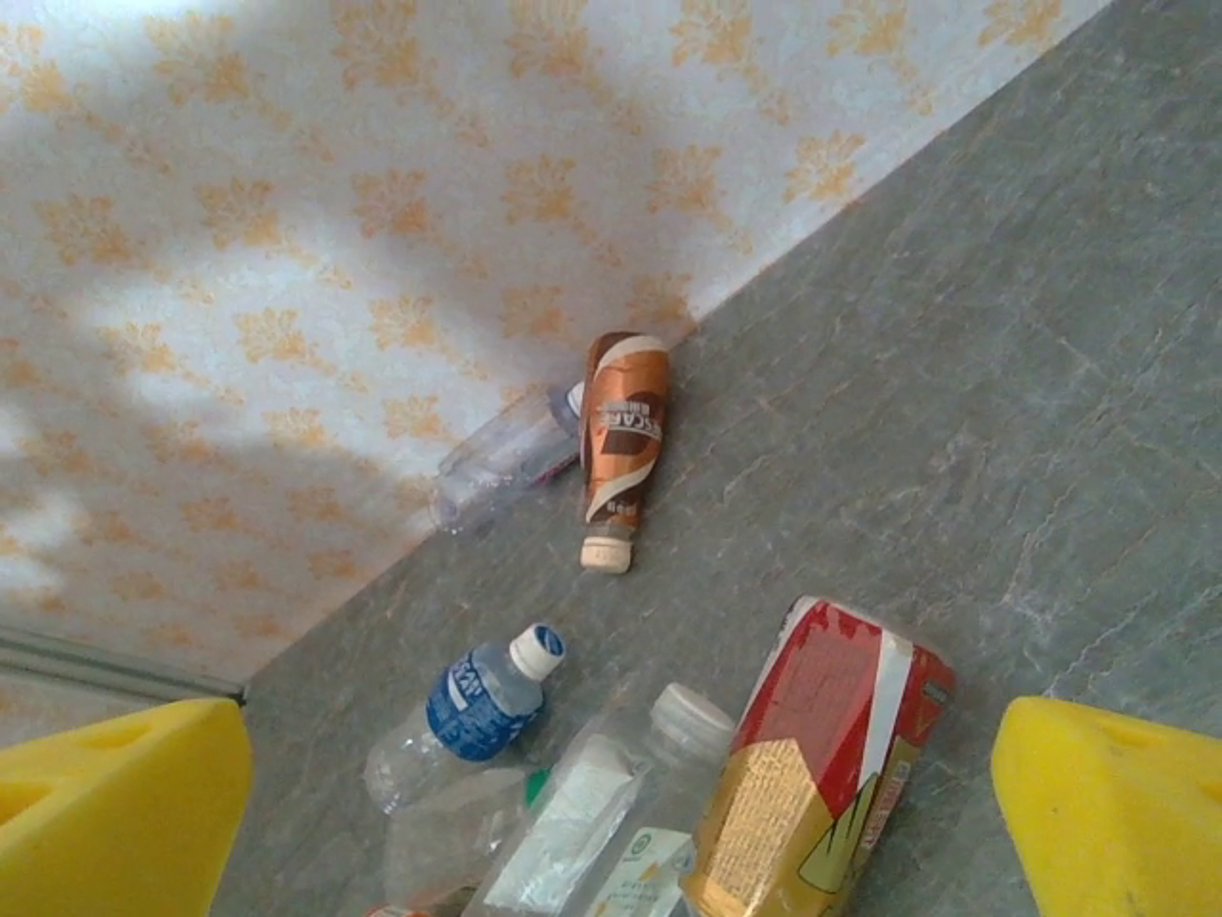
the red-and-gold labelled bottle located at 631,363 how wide roughly 0.052 m
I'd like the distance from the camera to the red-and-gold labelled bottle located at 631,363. I'd estimate 0.513 m.
